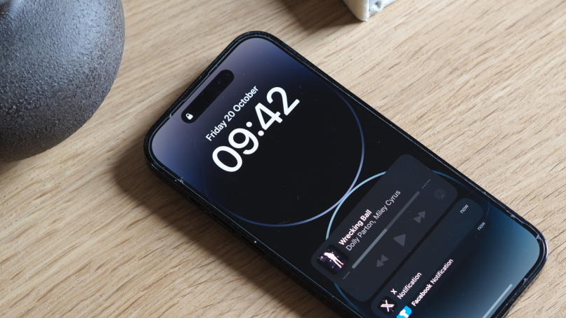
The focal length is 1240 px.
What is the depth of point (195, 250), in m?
0.461
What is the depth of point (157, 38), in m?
0.485
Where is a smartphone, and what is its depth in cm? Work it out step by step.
Position in the image: (347, 202)
Edges: (187, 90), (501, 314)
Apparent size = sqrt((501 - 187)^2 + (314 - 90)^2) = 386 px
Actual size: about 14.3 cm
Depth = focal length * actual size / apparent size = 1240 * 14.3 / 386 = 45.9 cm
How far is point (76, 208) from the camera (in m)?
0.465
